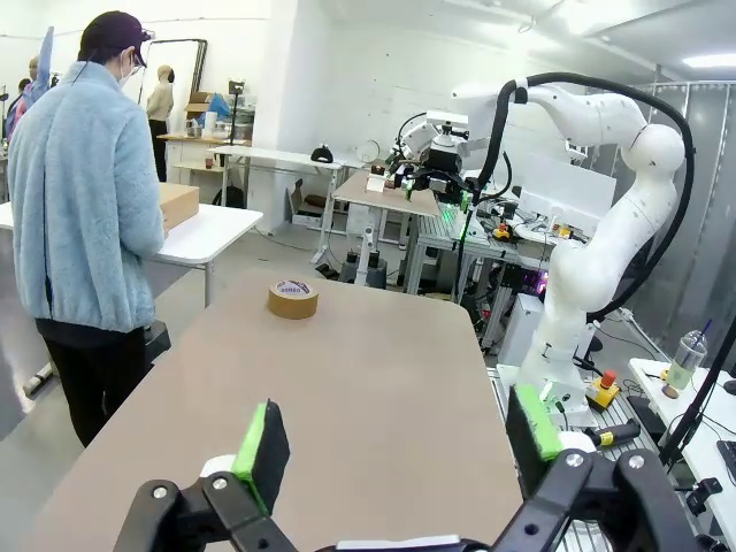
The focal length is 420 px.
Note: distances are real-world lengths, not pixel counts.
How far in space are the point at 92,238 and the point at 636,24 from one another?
4.404 m

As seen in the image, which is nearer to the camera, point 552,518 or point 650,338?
point 552,518

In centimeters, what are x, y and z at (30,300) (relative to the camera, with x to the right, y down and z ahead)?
(-77.1, 4.8, 74.0)

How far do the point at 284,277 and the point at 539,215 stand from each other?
1866mm

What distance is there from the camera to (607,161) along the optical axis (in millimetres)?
3961

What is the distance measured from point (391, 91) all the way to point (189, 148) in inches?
94.54

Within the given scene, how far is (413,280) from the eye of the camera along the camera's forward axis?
2.488m

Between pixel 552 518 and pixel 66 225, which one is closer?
pixel 552 518

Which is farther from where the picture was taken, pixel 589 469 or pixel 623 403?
pixel 623 403

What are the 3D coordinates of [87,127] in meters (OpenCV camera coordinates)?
(-0.561, -0.310, 0.673)

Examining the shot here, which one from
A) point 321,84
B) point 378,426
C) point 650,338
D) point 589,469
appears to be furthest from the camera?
point 321,84

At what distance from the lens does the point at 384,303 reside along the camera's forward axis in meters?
1.026

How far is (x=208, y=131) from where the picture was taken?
4168mm

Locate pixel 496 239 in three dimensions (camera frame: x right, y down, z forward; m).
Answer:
(0.788, -0.242, 2.413)

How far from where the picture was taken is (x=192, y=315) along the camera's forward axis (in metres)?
2.449

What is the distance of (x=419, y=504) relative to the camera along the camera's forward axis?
0.478 meters

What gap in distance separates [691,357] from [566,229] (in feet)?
5.230

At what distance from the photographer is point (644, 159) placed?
652 millimetres

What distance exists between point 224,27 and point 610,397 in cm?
557.8

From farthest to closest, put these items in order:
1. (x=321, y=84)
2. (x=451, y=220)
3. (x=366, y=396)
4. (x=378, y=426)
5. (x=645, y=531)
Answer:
1. (x=321, y=84)
2. (x=451, y=220)
3. (x=366, y=396)
4. (x=378, y=426)
5. (x=645, y=531)

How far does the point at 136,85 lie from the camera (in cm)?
449.0

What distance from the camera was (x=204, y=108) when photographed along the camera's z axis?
4556 mm

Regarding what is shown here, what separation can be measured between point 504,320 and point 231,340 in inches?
92.70
